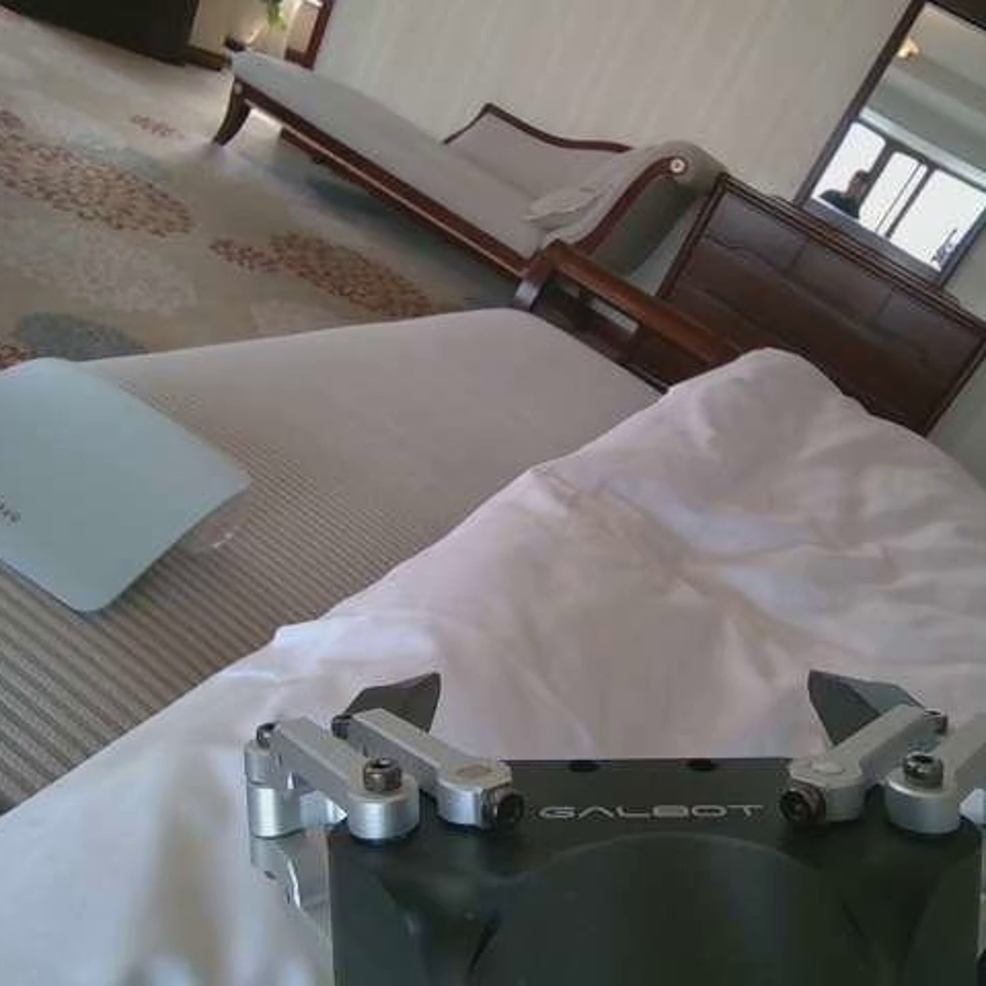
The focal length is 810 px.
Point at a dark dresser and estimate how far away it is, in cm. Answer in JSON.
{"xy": [765, 272], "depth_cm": 299.1}
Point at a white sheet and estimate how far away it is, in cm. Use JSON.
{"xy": [635, 604], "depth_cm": 46.2}
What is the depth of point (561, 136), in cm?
356.9
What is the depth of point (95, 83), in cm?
313.6
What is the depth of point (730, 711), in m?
0.46
